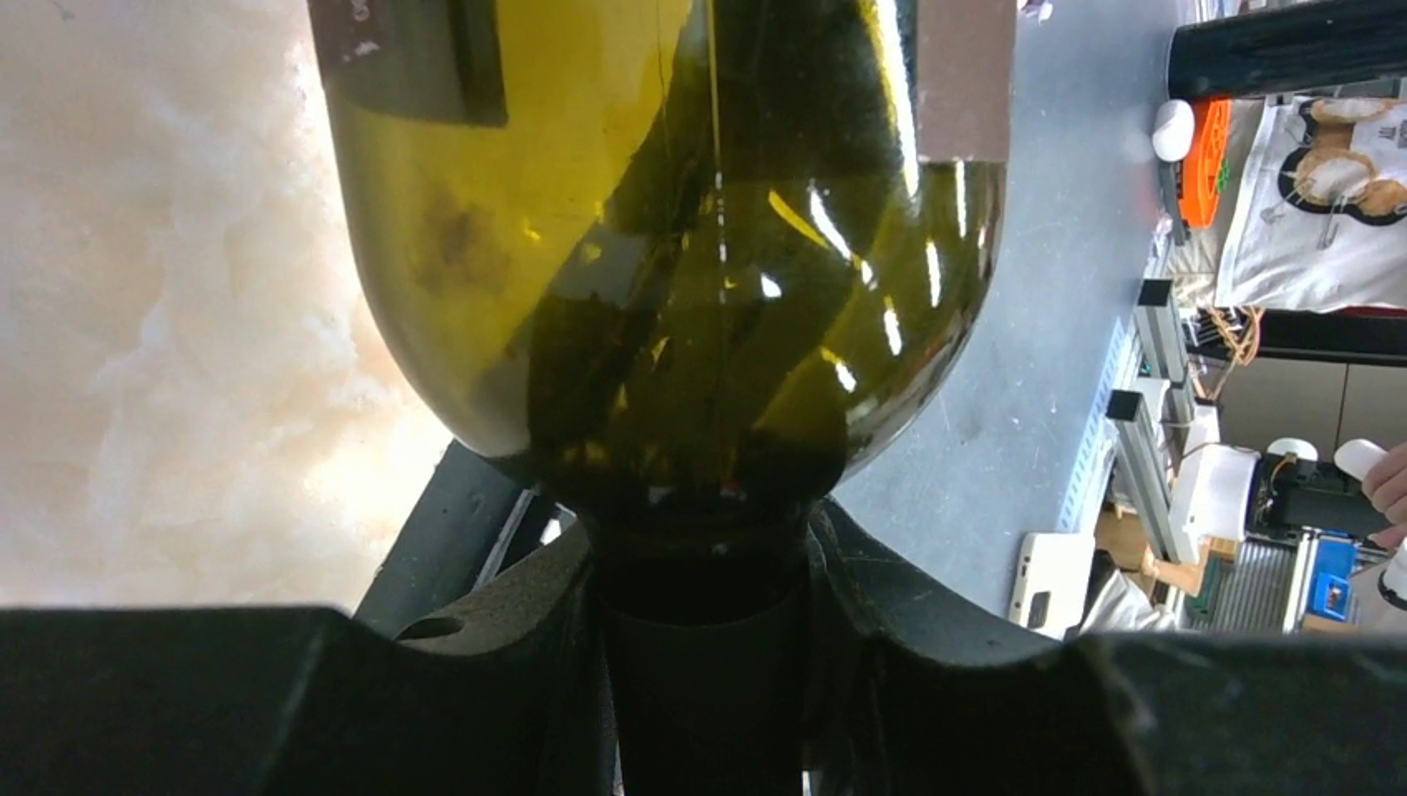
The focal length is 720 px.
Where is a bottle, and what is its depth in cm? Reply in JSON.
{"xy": [671, 249], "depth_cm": 5.9}
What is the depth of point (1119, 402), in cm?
63.8
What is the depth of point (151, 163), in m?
0.138
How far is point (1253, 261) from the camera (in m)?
1.093
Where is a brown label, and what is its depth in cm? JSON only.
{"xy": [339, 48], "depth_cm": 6.0}
